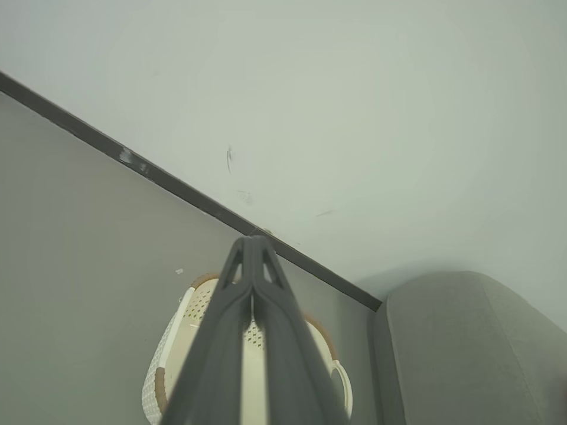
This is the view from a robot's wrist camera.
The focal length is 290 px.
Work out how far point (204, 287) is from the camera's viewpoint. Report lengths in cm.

About 43.4 cm.

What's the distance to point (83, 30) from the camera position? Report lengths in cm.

It's 45.4 cm away.

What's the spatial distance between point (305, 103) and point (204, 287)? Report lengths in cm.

I get 35.6 cm.

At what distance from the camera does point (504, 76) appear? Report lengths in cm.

Roughly 44.7 cm.

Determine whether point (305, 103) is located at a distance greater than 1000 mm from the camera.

no

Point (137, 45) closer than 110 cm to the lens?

yes

